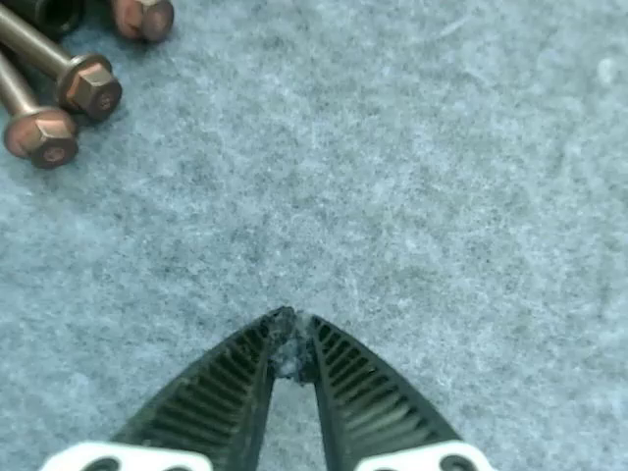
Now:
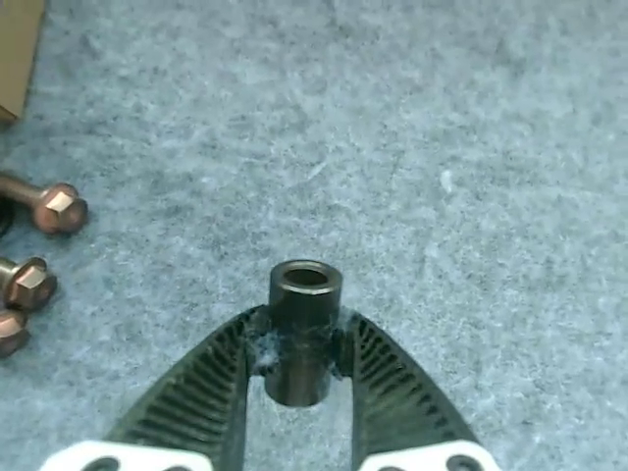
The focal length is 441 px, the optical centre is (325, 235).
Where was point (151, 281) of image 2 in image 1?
[232, 119]
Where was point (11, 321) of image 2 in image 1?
[61, 123]
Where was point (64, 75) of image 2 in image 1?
out of view
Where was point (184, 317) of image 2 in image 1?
[266, 168]
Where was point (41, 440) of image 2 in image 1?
[71, 275]
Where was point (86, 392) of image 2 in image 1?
[135, 231]
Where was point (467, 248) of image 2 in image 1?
[614, 155]
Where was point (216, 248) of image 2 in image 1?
[315, 97]
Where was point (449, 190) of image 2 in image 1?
[607, 82]
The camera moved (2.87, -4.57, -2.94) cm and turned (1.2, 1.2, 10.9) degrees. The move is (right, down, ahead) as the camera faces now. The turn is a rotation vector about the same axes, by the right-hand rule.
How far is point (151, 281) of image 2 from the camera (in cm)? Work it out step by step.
Same point in image 1: (232, 119)
Lens distortion: small
Without the rotation = (232, 119) rotated by (-1.2, -1.2, -10.9) degrees = (203, 149)
Disparity in y = 149 - 281 = -132 px
Pixels from centre = 149 - 235 = -86 px
Depth = (focal length · move down - pixels from centre · move ahead) / disparity = (441 · (-4.57) - (-86) · (-2.94)) / (-132) = (-2015.37 - 252.84) / (-132) = -2268.21 / (-132) = 17.2 cm
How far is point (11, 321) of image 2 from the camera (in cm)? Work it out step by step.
Same point in image 1: (61, 123)
Lens distortion: small
Without the rotation = (61, 123) rotated by (-1.2, -1.2, -10.9) degrees = (34, 184)
Disparity in y = 184 - 321 = -137 px
Pixels from centre = 184 - 235 = -51 px
Depth = (focal length · move down - pixels from centre · move ahead) / disparity = (441 · (-4.57) - (-51) · (-2.94)) / (-137) = (-2015.37 - 149.94) / (-137) = -2165.31 / (-137) = 15.8 cm
